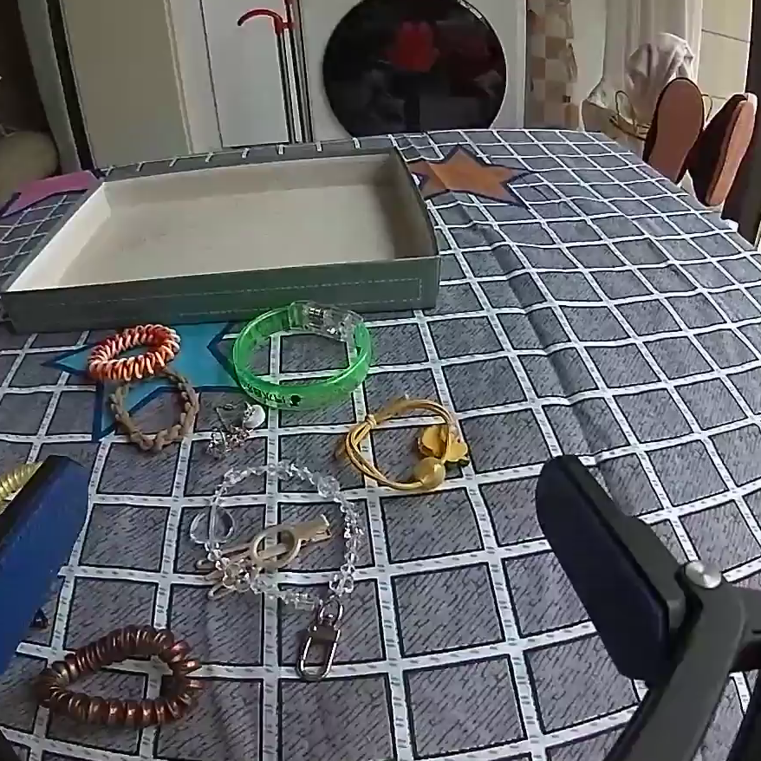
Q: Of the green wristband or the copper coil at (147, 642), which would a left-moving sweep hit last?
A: the copper coil
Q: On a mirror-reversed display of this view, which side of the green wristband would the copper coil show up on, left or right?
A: right
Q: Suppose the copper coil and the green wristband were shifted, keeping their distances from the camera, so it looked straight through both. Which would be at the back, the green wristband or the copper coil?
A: the green wristband
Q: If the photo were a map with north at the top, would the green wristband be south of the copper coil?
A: no
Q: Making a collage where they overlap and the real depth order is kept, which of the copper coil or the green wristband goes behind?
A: the green wristband
